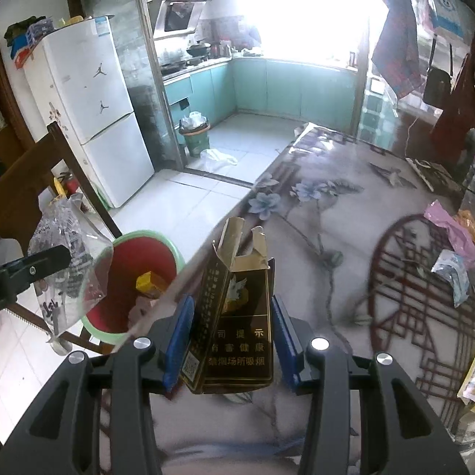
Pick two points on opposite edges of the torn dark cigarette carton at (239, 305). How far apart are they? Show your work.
Actual size ≈ 3.5 cm
Edge pixels: (195, 305), (271, 305)
Apparent size = 271 - 195 = 76 px
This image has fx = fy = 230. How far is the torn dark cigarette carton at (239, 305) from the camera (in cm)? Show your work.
Depth = focal length · actual size / apparent size = 230 · 3.5 / 76 = 10.6 cm
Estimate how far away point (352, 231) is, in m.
0.323
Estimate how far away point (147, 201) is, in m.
1.599
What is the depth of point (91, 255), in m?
0.146
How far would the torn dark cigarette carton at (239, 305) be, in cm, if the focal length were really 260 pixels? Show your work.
Depth = focal length · actual size / apparent size = 260 · 3.5 / 76 = 12.0 cm
